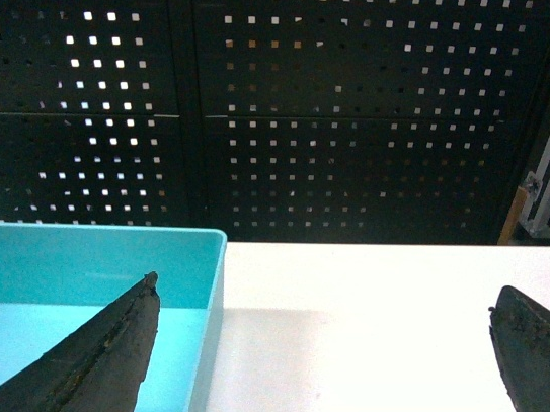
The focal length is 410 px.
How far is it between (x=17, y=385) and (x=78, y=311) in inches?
15.98

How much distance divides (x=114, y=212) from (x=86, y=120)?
0.193 m

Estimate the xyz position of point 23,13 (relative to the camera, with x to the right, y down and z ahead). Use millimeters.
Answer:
(-389, -299, 636)

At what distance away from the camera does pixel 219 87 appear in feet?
2.289

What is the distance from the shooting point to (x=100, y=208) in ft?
2.716

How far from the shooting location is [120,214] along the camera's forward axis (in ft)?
2.733

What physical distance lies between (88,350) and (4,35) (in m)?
0.763

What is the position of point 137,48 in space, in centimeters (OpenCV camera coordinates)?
(-22.4, -25.7, 66.2)

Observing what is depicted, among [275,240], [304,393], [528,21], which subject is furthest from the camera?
[275,240]

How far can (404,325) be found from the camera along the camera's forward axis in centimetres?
42.3

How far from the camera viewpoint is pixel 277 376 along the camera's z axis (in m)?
0.376

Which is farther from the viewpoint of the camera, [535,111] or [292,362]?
[535,111]

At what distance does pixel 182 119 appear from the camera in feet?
2.386

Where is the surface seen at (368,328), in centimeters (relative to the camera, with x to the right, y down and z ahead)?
(9.7, 12.9, 42.1)

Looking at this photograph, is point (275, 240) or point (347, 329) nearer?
point (347, 329)

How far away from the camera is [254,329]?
421 mm

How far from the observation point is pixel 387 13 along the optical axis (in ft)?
2.093

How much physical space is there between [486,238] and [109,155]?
79.6 centimetres

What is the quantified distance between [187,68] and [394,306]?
498mm

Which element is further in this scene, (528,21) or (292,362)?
(528,21)

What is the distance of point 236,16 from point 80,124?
33.9 centimetres

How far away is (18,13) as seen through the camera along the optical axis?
636mm

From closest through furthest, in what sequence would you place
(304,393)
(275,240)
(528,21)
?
(304,393)
(528,21)
(275,240)
